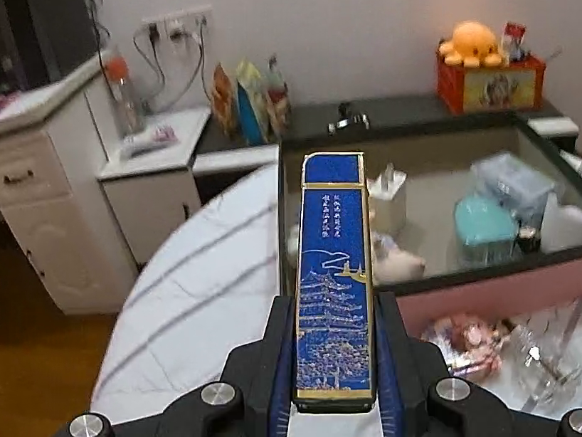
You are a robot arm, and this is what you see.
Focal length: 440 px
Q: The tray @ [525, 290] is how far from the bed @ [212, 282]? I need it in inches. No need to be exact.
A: Looks like 10in.
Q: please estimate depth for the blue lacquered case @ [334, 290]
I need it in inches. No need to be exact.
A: Depth: 4in.
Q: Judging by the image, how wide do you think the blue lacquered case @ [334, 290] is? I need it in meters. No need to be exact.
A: Probably around 0.02m.
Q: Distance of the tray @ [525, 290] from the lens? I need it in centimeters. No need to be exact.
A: Its depth is about 30cm.
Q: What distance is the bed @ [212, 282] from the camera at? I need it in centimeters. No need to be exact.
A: Roughly 37cm from the viewpoint.
